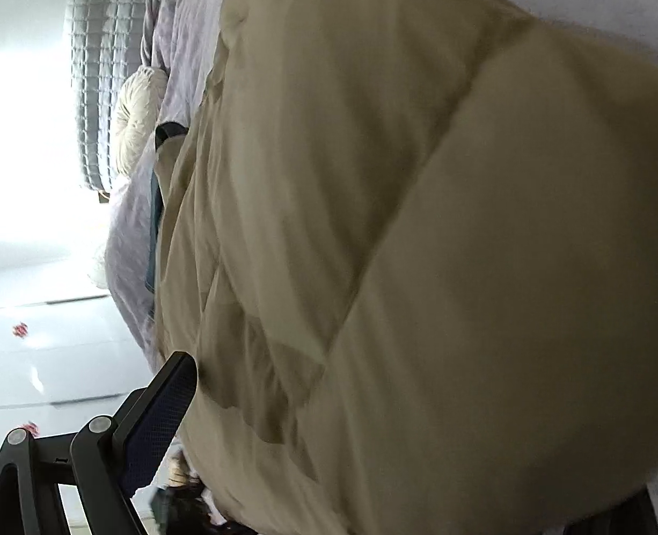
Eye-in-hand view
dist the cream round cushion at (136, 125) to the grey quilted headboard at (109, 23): 0.640 metres
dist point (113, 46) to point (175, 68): 0.681 metres
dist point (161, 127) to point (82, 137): 1.238 metres
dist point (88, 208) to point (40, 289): 0.721 metres
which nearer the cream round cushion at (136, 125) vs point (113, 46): the cream round cushion at (136, 125)
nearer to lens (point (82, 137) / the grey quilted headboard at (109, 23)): the grey quilted headboard at (109, 23)
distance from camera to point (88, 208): 1.673 metres
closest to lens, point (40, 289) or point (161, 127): point (161, 127)
